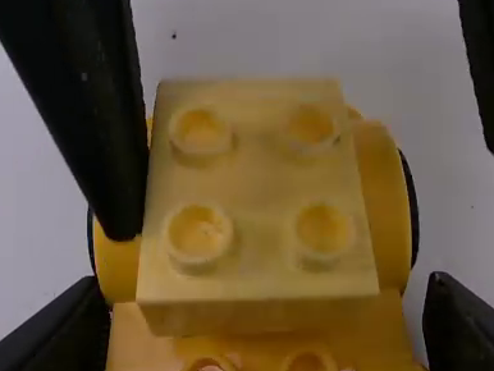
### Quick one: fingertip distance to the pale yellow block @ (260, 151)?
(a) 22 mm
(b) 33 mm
b

